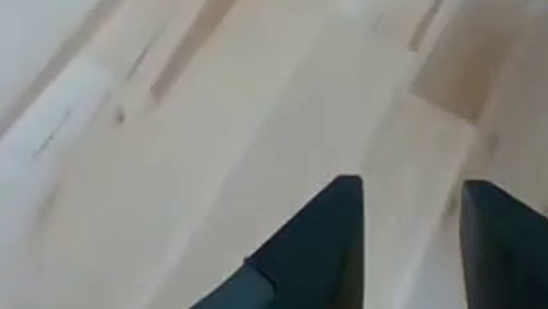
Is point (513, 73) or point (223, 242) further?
point (513, 73)

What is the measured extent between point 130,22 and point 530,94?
20.2cm

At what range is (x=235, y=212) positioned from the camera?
0.296m

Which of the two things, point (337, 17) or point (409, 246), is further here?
point (337, 17)

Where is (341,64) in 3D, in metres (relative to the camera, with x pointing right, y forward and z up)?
(0.034, 0.332, 0.044)

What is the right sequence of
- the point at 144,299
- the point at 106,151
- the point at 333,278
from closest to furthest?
the point at 333,278 < the point at 144,299 < the point at 106,151

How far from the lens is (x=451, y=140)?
12.73 inches

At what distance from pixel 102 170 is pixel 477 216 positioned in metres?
0.225

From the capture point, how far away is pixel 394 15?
0.348 meters

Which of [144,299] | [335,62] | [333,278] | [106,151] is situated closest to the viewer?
[333,278]

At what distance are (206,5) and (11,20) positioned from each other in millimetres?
86

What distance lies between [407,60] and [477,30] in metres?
0.047

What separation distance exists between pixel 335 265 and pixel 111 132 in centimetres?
24.1

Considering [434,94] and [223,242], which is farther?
[434,94]

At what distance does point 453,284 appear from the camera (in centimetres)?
29.5

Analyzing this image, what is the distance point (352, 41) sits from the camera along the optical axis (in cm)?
33.8

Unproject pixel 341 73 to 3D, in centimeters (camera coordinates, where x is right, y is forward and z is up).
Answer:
(3.3, 33.0, 4.0)

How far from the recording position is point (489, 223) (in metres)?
0.087

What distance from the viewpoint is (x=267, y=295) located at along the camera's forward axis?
6.8 centimetres

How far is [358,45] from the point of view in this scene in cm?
33.8

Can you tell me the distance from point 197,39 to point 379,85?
9.0 cm

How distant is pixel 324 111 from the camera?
321mm

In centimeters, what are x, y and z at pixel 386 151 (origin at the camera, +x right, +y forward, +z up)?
(5.3, 31.6, 0.2)
